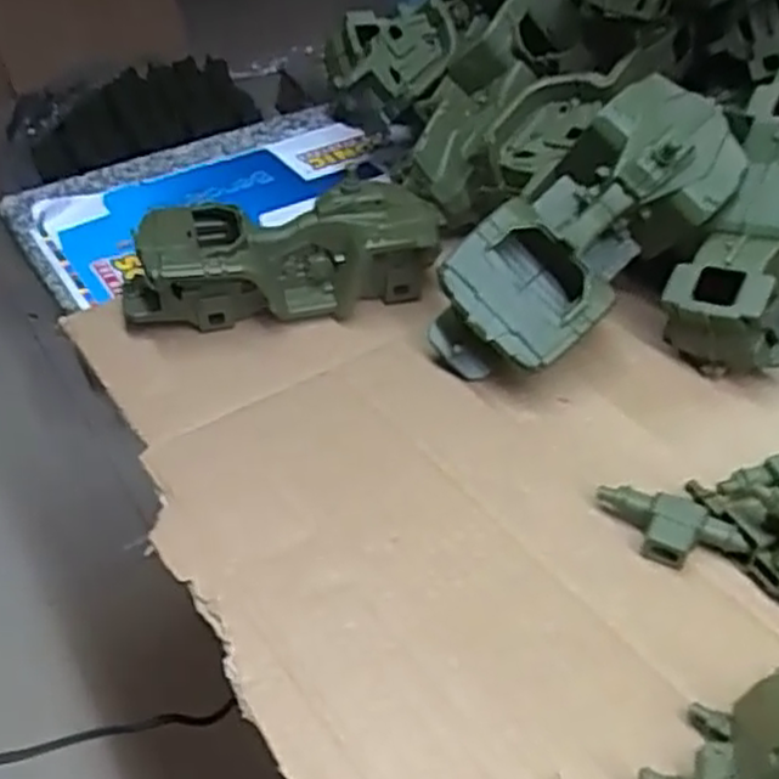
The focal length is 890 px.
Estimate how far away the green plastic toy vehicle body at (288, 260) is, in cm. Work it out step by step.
Edges: (125, 282), (439, 252)
Actual span ≈ 18.7 cm
Span in the image = √((439 - 125)² + (282 - 252)²) = 315 px
Distance from the camera = focal length × actual span / span in the image = 890 × 18.7 / 315 = 52.8 cm
